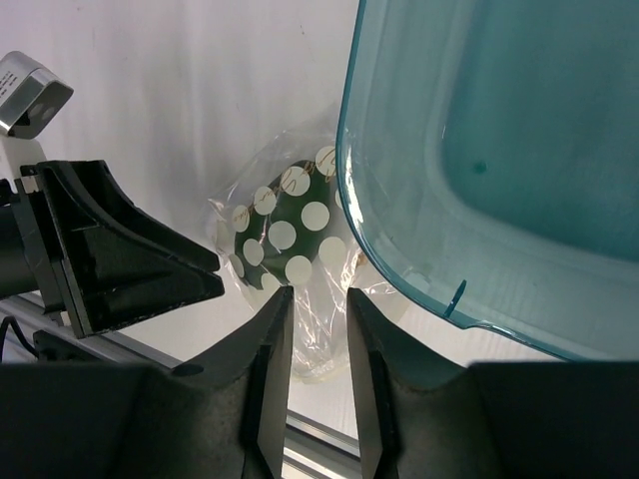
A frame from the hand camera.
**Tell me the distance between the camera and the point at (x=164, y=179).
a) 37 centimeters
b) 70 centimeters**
a)

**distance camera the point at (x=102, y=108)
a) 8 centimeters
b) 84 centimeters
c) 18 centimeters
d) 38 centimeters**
d)

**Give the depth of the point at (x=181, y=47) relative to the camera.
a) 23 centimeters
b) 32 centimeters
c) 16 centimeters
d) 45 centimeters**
b)

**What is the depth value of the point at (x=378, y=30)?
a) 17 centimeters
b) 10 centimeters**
a)

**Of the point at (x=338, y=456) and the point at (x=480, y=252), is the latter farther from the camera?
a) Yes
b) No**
b)

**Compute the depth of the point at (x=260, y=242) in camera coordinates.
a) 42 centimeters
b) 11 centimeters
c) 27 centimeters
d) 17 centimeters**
c)

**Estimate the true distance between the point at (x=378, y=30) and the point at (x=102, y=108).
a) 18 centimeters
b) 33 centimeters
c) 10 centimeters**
b)

